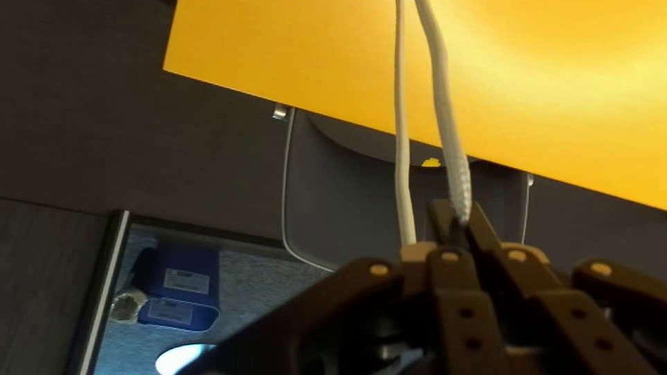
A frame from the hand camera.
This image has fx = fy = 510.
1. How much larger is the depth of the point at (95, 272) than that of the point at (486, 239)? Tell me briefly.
My estimate is 2.18m.
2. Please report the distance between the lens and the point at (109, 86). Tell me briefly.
That's 1.86m.
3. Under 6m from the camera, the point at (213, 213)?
Yes
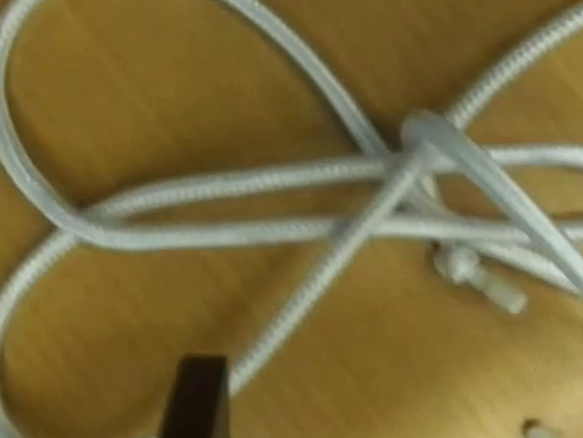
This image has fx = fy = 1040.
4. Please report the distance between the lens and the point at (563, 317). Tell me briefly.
That's 0.27m.
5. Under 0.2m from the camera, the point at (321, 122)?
No
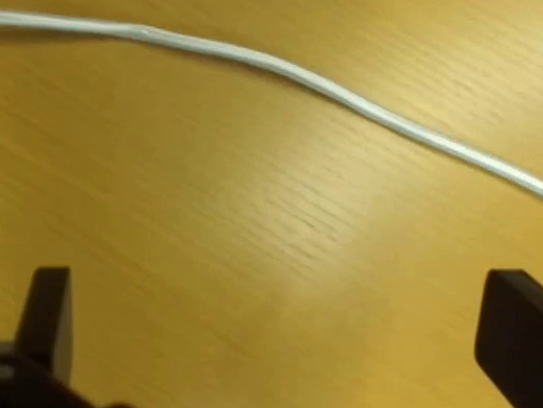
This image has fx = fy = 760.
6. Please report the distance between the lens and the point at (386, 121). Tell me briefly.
That's 0.33m.
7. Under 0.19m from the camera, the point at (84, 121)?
No
